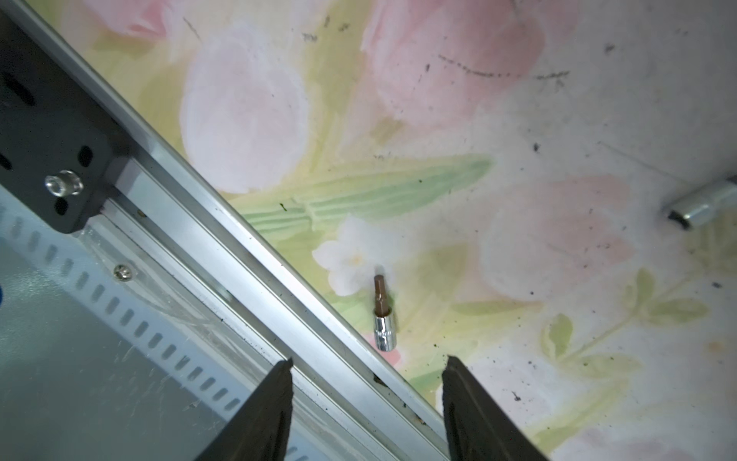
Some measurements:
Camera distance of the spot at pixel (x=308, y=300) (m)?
Depth: 0.146 m.

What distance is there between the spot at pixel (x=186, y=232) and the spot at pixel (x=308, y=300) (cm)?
Approximately 7.6 cm.

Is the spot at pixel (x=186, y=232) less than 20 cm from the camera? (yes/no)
yes

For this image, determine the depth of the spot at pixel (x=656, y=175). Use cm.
The spot at pixel (x=656, y=175) sits about 10.1 cm away.

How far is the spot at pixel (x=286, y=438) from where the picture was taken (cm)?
Approximately 8.8 cm.

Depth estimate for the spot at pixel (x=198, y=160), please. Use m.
Somewhere near 0.127 m.

